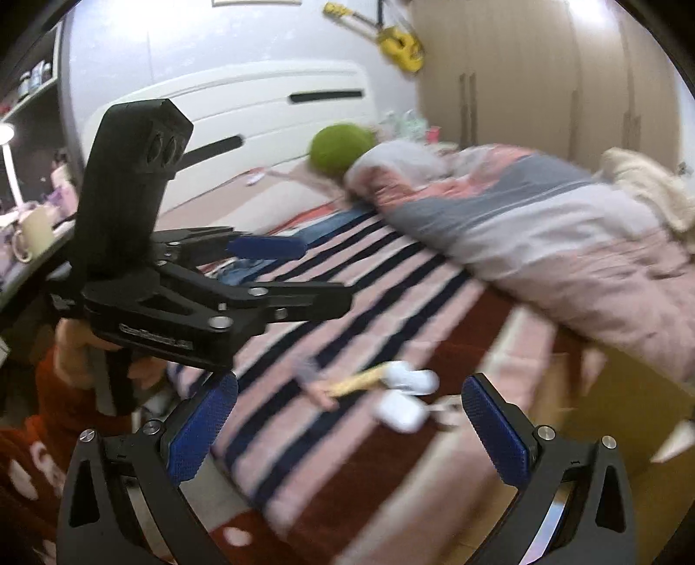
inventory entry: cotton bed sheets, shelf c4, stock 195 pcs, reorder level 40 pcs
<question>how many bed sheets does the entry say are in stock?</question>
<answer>the entry says there are 195 pcs in stock.</answer>
<question>how far is the point at (402, 415) from the surface at (356, 427) in real life
(in cm) Leave out the unit.</question>
<answer>6</answer>
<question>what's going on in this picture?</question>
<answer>a black gripper with blue pads is held over a bed with a striped sheet, a rumpled blanket and a few small items on it, with an open cardboard box nearby.</answer>
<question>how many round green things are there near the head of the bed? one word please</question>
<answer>one</answer>
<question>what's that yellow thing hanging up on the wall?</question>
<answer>it looks like a small yellow guitar or ukulele.</answer>
<question>what is distance of the yellow bar at (359, 380) to the camera
(in cm) Leave out the unit.</question>
<answer>32</answer>
<question>Compute the norm of the vector from the yellow bar at (359, 380) to the white headboard at (243, 117). (in cm) Leave out the unit.</question>
<answer>106</answer>
